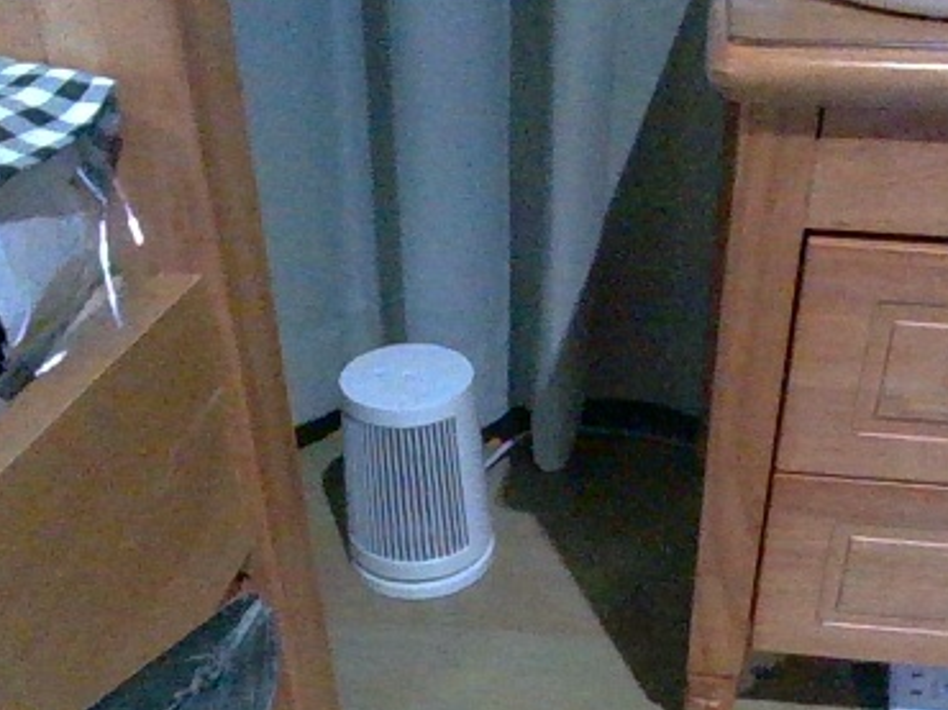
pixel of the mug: not in this picture
max dimension of the small white heater: 23 cm
